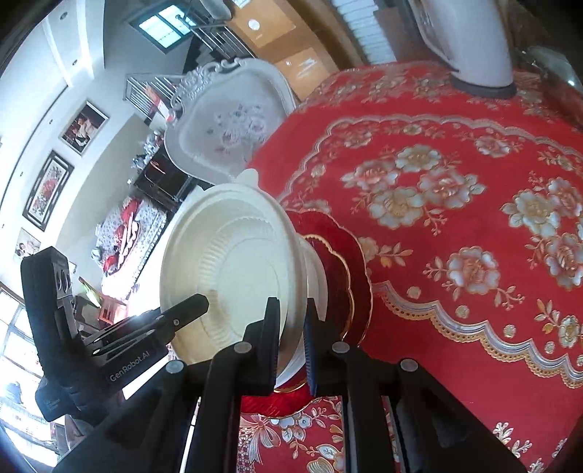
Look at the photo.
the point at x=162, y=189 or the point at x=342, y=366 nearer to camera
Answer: the point at x=342, y=366
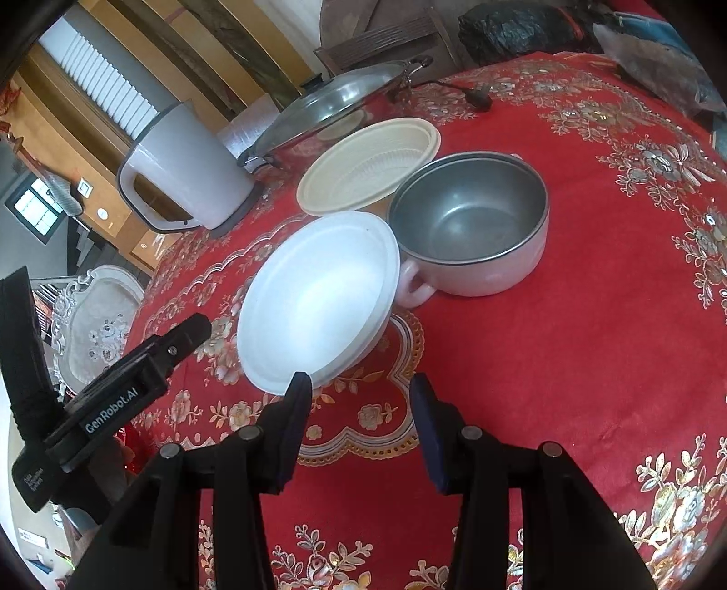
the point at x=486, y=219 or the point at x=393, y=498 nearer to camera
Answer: the point at x=393, y=498
